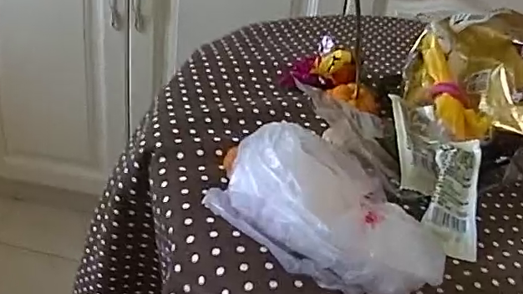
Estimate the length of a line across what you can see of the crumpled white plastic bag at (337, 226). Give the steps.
Physical size ≈ 10.6 cm
Opposite edges: (237, 147), (416, 289)
Apparent size = sqrt((416 - 237)^2 + (289 - 147)^2) = 228 px
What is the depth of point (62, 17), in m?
0.998
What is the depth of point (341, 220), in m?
0.220
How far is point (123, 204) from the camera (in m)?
0.373
